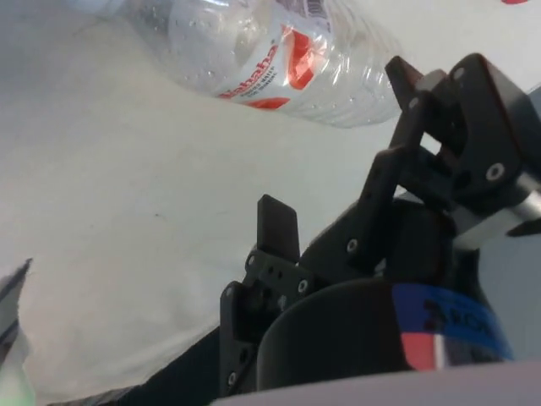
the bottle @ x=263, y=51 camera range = 23 cm.
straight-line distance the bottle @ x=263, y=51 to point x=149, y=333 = 56 cm.
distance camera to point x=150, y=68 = 29 cm.
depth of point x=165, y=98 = 32 cm.
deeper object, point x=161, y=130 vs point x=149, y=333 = Point x=149, y=333.
